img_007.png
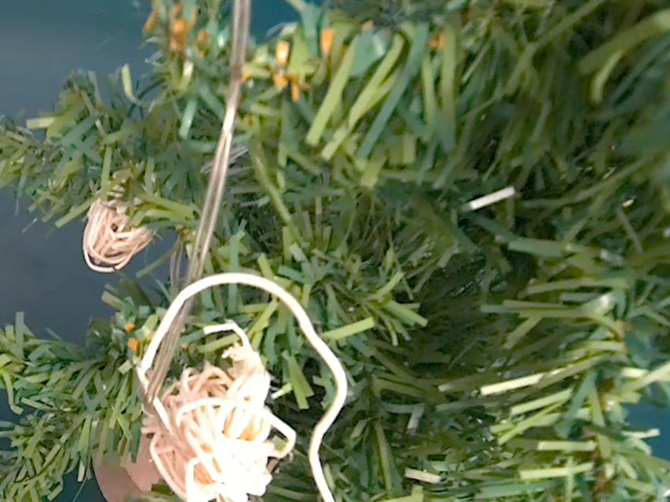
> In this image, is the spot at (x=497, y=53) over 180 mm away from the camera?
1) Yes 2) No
2
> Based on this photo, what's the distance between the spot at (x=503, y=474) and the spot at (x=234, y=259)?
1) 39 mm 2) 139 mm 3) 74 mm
3
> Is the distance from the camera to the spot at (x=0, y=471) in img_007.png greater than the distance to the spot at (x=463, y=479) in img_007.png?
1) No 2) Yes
2
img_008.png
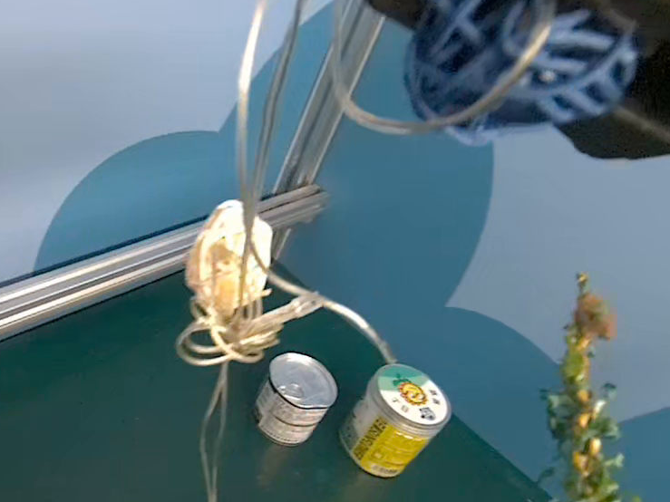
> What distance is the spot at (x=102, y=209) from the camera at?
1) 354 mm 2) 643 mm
2
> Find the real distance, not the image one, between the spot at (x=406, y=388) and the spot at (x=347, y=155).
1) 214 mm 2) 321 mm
2
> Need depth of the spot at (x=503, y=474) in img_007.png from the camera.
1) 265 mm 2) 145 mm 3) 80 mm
2
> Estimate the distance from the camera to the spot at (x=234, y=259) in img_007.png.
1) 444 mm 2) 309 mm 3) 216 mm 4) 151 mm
4
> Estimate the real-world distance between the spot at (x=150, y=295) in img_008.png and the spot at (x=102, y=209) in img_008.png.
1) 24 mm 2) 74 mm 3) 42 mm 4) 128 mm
4
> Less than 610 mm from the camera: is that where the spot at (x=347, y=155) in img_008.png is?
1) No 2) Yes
1
